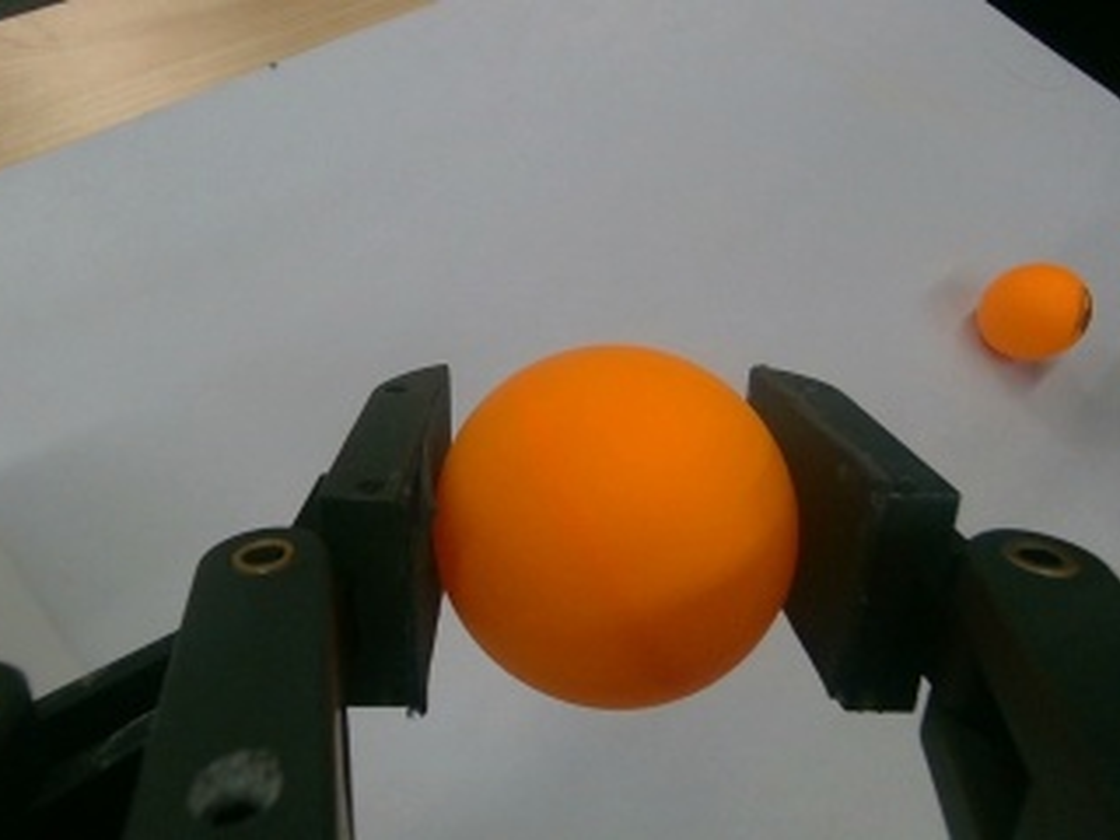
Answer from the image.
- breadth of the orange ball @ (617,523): 0.042 meters
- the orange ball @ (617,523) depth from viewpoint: 0.080 meters
